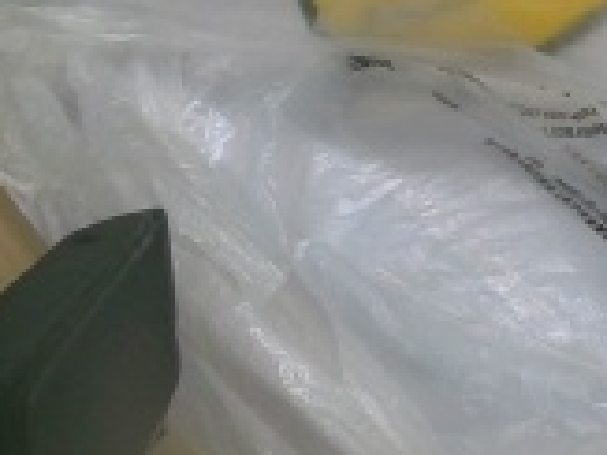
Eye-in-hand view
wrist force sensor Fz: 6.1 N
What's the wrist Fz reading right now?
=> 6.1 N
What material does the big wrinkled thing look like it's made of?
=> It looks like thin, translucent plastic film.
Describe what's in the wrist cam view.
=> A close-up of a crumpled clear bag with some dark printing, a dark gripper finger at the lower left and something yellow at the top.
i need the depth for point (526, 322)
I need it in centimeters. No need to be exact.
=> It's about 20 cm away.
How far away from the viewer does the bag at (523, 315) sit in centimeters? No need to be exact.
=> 20 cm, roughly.
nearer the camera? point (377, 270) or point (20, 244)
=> Looks like point (377, 270).
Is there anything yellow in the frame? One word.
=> Yes
